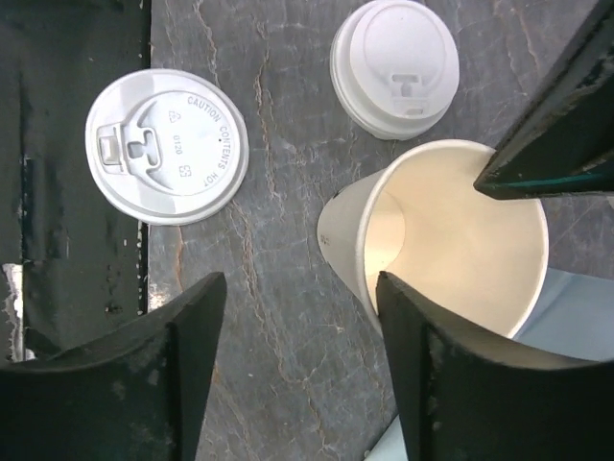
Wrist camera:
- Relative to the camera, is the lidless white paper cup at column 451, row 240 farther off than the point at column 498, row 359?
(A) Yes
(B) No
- A
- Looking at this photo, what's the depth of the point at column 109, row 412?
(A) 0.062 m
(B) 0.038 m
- A
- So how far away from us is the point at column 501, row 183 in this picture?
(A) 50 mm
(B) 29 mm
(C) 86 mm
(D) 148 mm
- D
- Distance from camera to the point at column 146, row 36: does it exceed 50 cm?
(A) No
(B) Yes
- A
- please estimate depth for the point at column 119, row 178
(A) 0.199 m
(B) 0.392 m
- A
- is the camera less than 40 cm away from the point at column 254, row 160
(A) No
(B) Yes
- B
